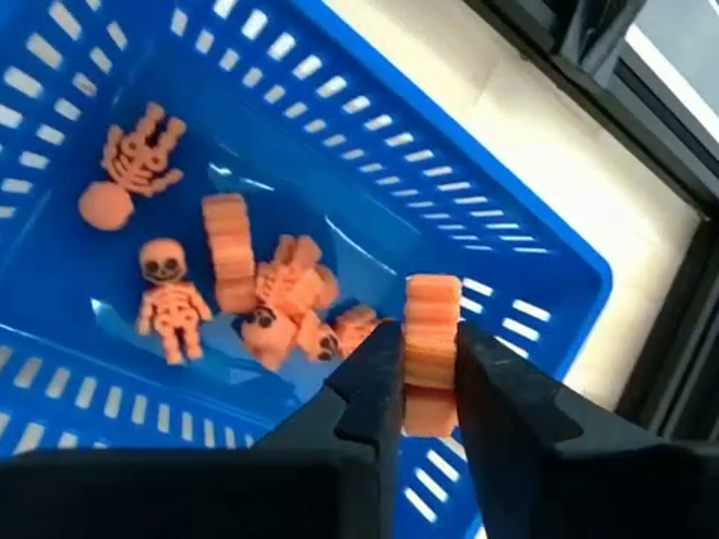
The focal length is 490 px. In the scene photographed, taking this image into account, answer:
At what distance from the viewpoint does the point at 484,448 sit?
0.273 feet

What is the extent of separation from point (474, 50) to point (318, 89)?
8.1 cm

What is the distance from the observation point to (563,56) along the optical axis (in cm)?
16.2

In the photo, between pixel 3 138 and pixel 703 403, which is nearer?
pixel 3 138

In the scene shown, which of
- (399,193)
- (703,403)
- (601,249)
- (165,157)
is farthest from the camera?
(703,403)

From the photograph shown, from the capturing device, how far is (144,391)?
5.79 inches

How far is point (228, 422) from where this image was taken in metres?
0.158

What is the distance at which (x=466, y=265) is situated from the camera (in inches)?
7.12

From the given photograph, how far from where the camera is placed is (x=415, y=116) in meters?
0.113

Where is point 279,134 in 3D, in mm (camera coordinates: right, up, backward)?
(-24, 41, -151)

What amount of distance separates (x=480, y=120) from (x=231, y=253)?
10.4cm

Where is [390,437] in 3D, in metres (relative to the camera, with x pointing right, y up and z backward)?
(0.005, -0.025, -0.073)

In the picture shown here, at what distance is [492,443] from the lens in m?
0.080

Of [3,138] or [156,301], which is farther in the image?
[156,301]

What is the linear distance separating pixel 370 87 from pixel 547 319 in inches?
3.58

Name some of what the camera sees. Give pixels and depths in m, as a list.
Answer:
- orange ribbed trinket (430, 324): 0.099 m
- blue basket (544, 262): 0.152 m

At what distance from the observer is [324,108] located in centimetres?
13.1

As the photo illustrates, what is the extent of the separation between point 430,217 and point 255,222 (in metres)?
0.058
